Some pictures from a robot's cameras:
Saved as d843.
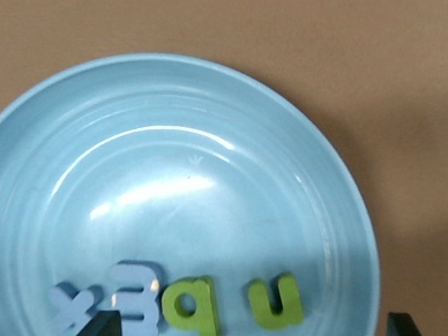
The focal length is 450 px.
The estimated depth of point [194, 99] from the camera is 21 centimeters.
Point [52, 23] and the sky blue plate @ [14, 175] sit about 8 centimeters from each other.
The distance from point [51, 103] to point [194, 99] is 6 centimeters.
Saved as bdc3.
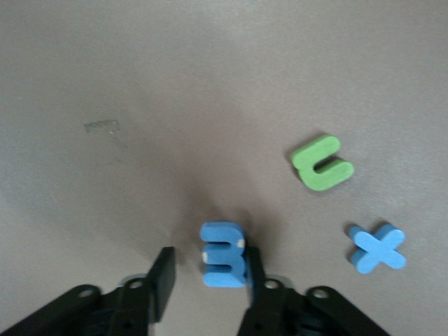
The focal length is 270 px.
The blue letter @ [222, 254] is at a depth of 15 centimeters.
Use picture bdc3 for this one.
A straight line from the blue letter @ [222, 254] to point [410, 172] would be 11 centimeters long.
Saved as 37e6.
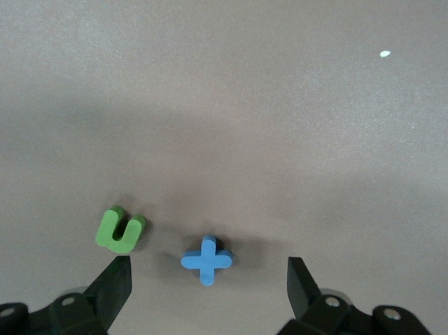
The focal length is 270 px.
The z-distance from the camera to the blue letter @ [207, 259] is 16 centimeters.
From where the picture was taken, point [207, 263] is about 16 centimeters away.
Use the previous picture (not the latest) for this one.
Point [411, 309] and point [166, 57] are 19 centimeters apart.
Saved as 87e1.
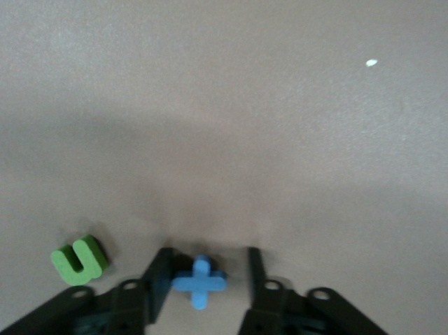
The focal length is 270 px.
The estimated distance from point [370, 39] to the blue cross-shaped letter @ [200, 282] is 16 centimeters.
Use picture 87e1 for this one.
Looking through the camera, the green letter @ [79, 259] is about 15 centimeters away.
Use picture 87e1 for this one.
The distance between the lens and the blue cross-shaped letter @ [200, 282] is 15 centimeters.
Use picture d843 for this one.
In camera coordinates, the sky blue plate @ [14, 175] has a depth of 23 centimeters.
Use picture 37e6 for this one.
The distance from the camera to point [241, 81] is 15 centimeters.
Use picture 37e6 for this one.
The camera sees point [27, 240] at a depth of 17 centimeters.
